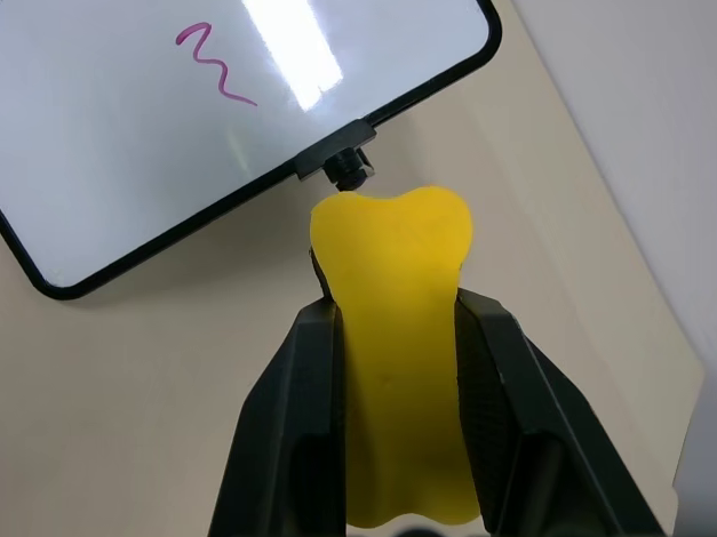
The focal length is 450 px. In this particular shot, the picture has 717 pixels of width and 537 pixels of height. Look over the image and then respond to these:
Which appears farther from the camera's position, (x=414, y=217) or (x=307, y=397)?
(x=414, y=217)

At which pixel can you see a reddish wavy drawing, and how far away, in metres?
(224, 71), 0.158 metres

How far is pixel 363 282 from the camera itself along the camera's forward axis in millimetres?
90

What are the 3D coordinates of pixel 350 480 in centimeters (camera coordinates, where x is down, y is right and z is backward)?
(4.1, -0.2, -8.6)

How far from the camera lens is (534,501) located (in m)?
0.065

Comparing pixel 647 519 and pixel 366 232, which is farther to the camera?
pixel 366 232

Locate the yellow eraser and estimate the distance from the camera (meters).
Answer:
(390,313), 0.089 meters

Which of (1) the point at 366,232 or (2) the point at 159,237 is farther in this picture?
(2) the point at 159,237

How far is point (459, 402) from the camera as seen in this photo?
8.7 cm

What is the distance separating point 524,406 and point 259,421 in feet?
0.122

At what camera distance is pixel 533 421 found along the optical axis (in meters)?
0.061

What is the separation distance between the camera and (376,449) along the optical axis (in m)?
0.086

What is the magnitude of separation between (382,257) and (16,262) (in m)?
0.148

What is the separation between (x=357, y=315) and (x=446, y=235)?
1.06 inches

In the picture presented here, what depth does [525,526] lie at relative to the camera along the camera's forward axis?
0.222 feet

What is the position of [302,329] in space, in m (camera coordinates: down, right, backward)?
(0.011, -0.010, -0.079)

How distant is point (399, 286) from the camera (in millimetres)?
91

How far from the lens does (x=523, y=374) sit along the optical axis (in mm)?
67
